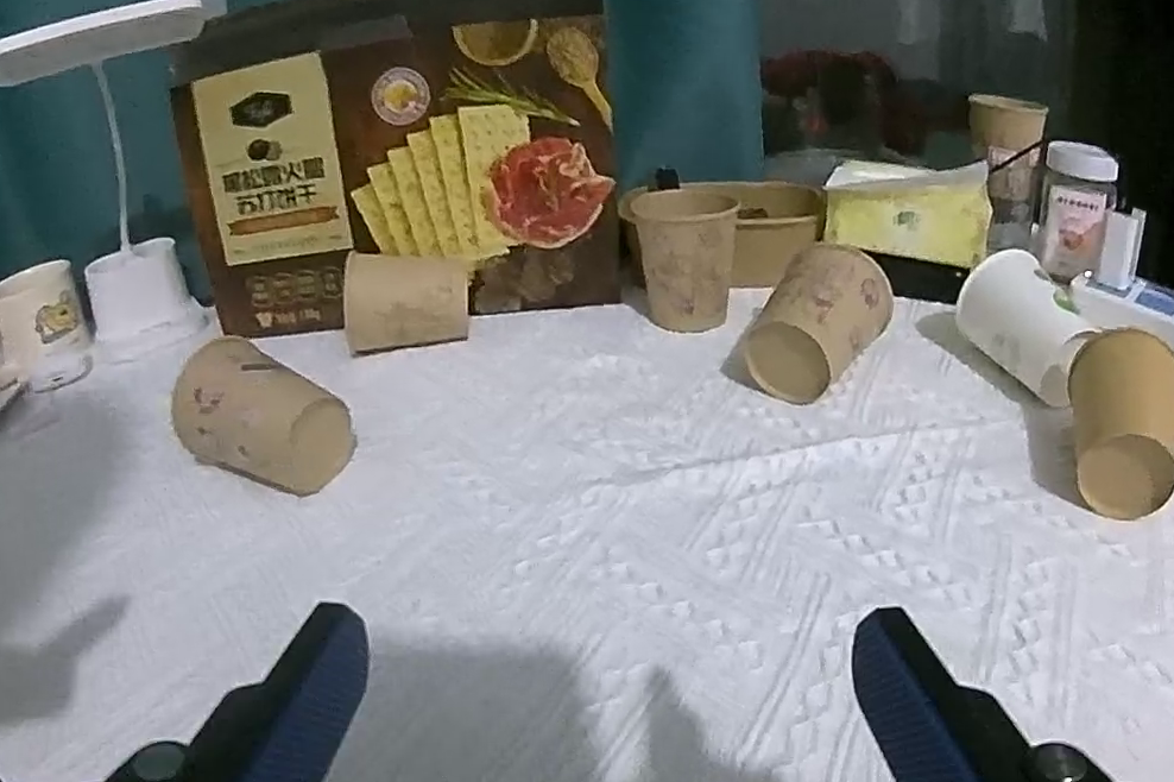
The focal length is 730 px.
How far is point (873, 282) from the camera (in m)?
0.403
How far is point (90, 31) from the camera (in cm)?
32.7
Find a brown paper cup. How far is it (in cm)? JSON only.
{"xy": [253, 417], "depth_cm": 33.2}
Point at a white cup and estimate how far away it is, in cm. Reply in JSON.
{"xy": [36, 310], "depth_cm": 48.5}
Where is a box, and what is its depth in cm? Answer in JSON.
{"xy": [439, 112], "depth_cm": 46.2}
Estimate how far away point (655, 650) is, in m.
0.261
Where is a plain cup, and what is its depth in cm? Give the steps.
Location: (683, 229)
Edge pixels: (642, 260), (732, 260)
Size in the image = 732 - 642 = 90 px
Real size ≈ 5.9 cm
Depth = focal length × real size / size in the image = 730 × 5.9 / 90 = 47.9 cm
